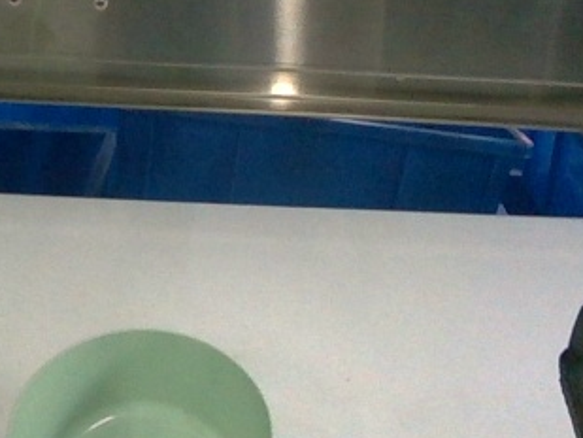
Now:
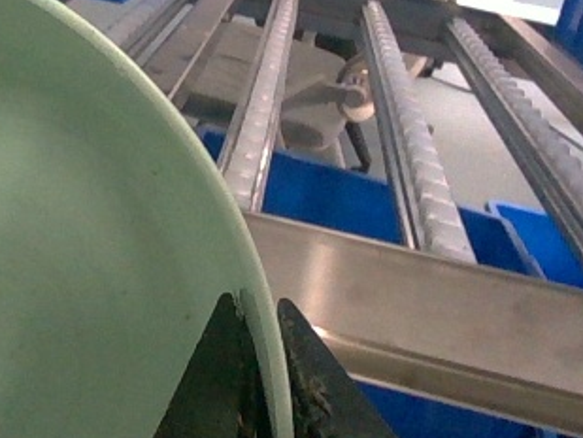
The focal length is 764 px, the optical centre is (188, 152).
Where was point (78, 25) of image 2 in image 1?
moved
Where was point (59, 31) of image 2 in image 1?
moved
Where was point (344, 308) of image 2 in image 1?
[315, 45]
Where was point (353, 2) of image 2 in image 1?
out of view
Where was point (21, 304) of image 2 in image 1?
out of view
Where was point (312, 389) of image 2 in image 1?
on the gripper
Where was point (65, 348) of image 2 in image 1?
out of view
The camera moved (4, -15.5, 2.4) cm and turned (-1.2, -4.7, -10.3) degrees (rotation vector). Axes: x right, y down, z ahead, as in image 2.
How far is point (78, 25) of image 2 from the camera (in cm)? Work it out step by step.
Same point in image 1: it moved, so can't triangulate
Depth by eye ≈ 8.1 cm
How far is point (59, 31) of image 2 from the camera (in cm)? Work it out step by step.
Same point in image 1: it moved, so can't triangulate
Depth by eye ≈ 8.2 cm
